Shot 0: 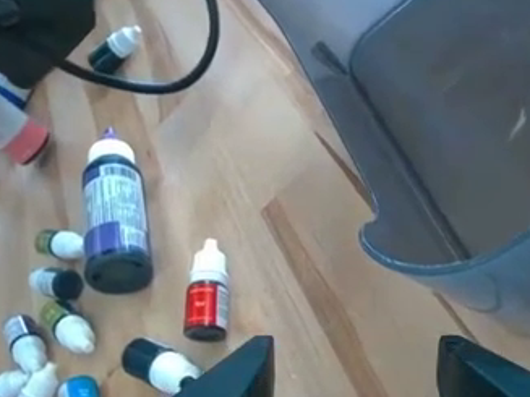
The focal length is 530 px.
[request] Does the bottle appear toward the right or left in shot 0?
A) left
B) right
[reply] A
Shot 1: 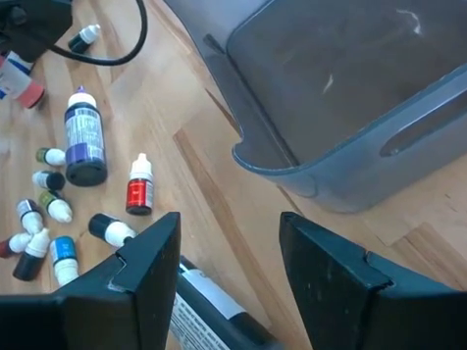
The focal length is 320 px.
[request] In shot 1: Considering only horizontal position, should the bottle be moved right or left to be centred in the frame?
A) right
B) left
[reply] A
